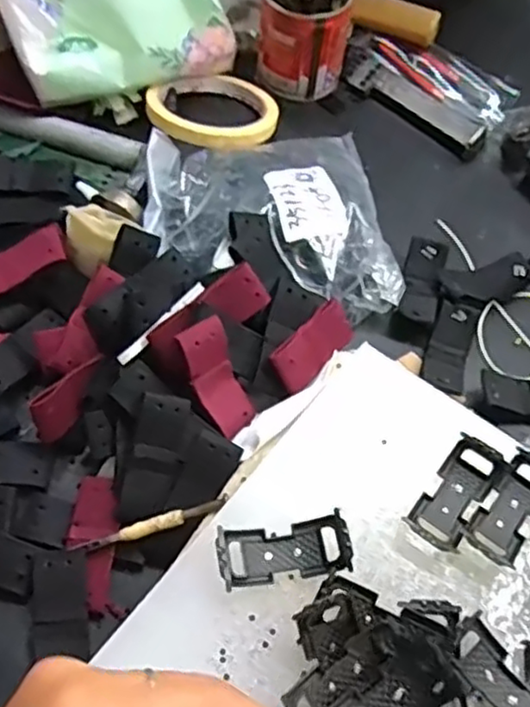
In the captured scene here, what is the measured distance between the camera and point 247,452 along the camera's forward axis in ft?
1.176

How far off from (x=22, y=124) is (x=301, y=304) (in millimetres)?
242

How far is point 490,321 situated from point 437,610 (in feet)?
0.705

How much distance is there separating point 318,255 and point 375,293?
1.76 inches

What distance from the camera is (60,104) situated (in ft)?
1.611

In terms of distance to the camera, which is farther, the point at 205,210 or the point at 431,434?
the point at 205,210

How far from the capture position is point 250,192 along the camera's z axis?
1.410ft

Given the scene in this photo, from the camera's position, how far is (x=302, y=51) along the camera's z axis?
507mm

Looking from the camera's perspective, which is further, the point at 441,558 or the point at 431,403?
the point at 431,403

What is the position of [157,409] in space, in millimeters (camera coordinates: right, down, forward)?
(-55, 29, 348)

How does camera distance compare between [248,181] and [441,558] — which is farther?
[248,181]

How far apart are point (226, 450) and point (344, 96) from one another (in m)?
0.326

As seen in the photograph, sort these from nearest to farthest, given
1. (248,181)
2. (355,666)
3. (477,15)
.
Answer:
(355,666) → (248,181) → (477,15)

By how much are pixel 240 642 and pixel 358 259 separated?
0.235 meters

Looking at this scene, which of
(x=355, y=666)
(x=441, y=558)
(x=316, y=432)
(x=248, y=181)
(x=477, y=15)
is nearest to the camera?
(x=355, y=666)

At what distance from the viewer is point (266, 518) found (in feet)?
1.028

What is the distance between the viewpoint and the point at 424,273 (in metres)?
0.449

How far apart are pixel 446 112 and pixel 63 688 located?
0.484 m

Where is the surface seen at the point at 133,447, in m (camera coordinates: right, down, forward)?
(-0.067, 0.048, 0.346)

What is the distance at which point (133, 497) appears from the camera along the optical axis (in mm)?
343

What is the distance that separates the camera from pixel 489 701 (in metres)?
0.277

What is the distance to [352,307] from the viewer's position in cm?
43.0

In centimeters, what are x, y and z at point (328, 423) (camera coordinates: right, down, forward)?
(3.2, 3.6, 34.6)
